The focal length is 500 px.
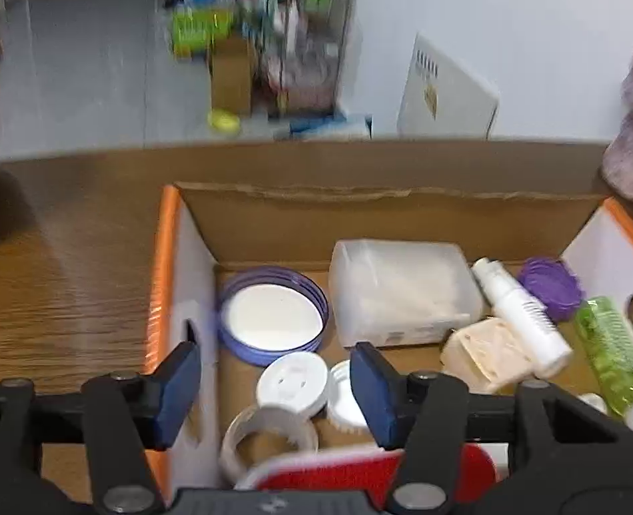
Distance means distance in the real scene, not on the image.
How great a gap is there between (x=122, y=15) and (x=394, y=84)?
93.62 inches

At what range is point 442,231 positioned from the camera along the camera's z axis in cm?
34.2

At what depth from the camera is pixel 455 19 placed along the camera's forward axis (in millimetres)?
1185

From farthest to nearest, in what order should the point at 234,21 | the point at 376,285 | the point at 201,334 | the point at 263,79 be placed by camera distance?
the point at 234,21
the point at 263,79
the point at 376,285
the point at 201,334

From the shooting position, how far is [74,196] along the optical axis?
37.2 centimetres

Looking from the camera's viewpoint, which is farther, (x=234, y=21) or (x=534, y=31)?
(x=234, y=21)

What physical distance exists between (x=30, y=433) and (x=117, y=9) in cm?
374.1

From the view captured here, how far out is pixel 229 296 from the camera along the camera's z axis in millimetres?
310

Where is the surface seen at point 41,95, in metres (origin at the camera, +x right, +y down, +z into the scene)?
(-1.317, -0.774, 2.043)

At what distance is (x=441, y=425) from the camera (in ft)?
0.27

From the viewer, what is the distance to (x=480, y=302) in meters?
0.30

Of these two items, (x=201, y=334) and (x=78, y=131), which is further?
(x=78, y=131)

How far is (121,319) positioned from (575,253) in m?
0.35

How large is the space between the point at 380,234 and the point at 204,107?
1.93 meters

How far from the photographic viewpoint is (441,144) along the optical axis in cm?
51.2

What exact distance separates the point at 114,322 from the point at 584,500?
0.29 m

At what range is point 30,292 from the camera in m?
0.29

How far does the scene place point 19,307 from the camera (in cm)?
28.4

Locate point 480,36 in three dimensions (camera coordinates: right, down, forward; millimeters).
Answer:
(415, -538, 1101)

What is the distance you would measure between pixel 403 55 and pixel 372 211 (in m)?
1.33

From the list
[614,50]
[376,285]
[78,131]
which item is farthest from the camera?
[78,131]

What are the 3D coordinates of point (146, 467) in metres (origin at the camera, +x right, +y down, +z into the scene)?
(-0.024, 0.031, 0.065)

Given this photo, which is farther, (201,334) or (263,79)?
(263,79)
